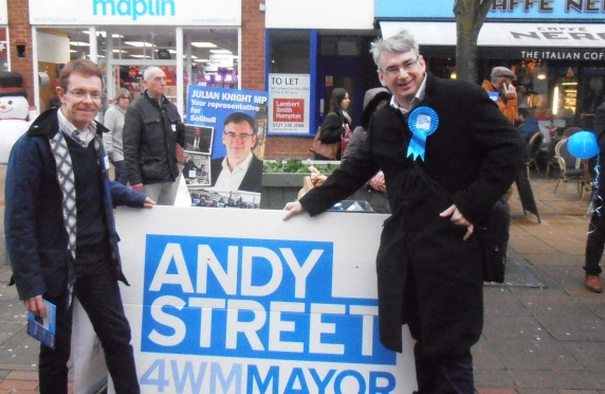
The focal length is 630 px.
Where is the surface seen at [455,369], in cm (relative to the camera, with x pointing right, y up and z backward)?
(69, -77, -289)

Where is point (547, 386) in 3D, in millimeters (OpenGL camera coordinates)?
(1496, -1153, -3924)

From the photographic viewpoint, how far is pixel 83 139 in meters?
3.03

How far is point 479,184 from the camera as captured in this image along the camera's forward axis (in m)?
2.76

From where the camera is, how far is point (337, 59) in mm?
14457

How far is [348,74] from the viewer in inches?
571

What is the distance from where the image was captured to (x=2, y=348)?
14.2 feet

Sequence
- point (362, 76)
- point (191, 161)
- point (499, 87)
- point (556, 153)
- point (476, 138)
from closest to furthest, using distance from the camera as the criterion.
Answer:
point (476, 138), point (191, 161), point (499, 87), point (556, 153), point (362, 76)

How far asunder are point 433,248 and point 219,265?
1132 mm

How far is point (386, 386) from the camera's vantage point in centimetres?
331

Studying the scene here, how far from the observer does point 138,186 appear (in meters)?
5.67

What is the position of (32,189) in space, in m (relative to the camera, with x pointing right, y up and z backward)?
(-1.23, 0.04, -2.84)

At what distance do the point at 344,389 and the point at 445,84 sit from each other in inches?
64.6

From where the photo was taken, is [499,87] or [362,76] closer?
[499,87]

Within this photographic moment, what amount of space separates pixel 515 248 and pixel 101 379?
515 cm

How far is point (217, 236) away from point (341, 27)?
10574 millimetres

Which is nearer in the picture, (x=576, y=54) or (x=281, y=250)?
(x=281, y=250)

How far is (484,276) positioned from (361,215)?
0.67 metres

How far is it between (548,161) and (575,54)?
2.14 metres

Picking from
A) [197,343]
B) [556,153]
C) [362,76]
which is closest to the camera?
[197,343]

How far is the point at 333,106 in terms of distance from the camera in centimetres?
721

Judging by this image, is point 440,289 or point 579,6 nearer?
point 440,289

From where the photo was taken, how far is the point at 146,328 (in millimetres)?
3411
